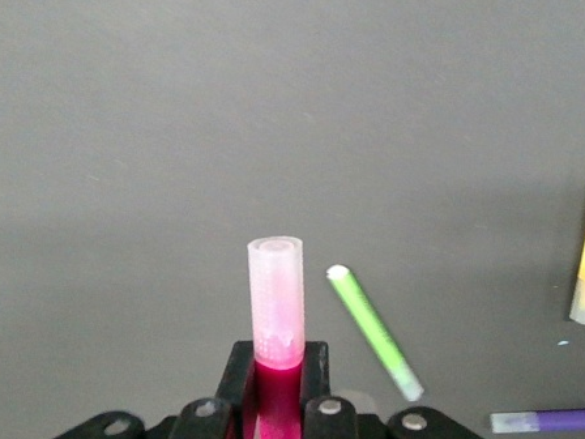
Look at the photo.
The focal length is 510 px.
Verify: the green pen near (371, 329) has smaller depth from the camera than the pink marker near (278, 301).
Nope.
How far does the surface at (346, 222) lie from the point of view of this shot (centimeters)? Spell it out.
Forty centimetres.
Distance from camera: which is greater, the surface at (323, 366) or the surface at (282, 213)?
The surface at (282, 213).
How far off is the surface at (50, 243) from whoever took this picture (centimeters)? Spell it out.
Forty-five centimetres.
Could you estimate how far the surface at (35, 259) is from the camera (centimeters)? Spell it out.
Forty-six centimetres.
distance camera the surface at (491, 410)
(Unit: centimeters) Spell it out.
Forty-three centimetres.
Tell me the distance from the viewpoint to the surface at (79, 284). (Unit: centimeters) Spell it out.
Forty-six centimetres.
